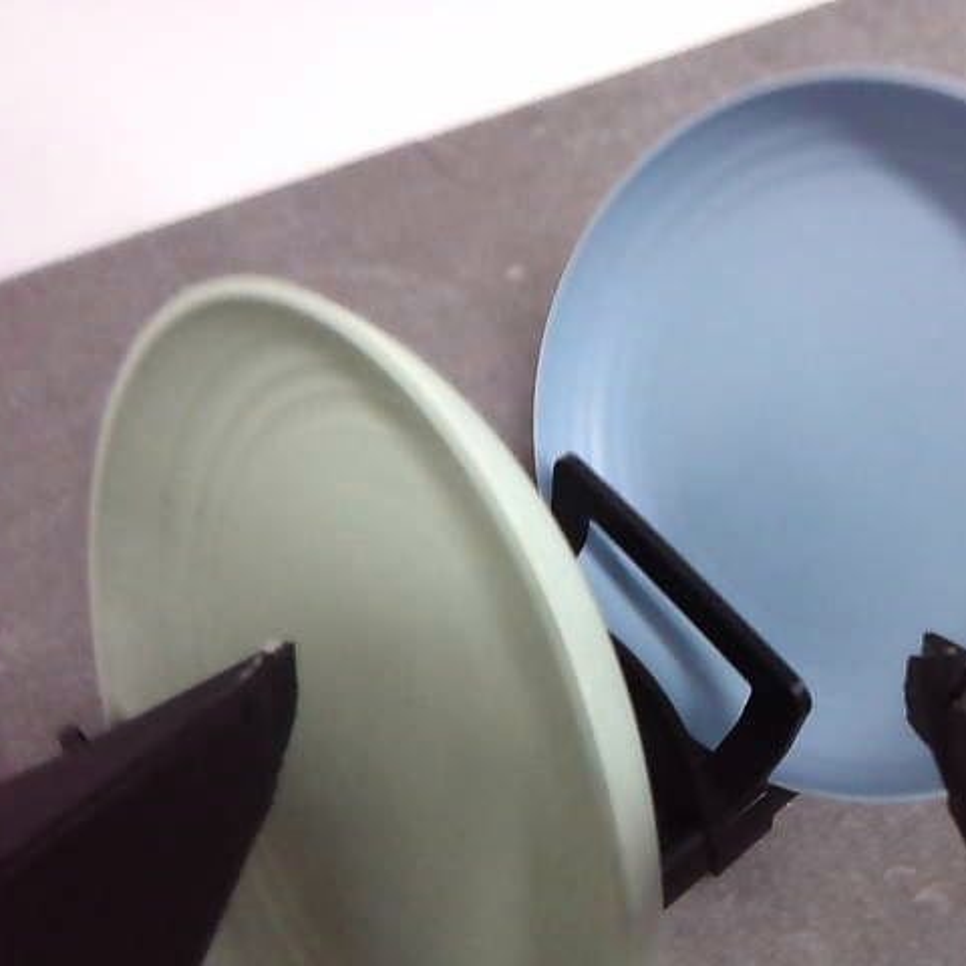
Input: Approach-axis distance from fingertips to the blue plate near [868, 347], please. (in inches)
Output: 6.0 in.
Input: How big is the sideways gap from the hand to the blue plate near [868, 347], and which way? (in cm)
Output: Right 7.6 cm.
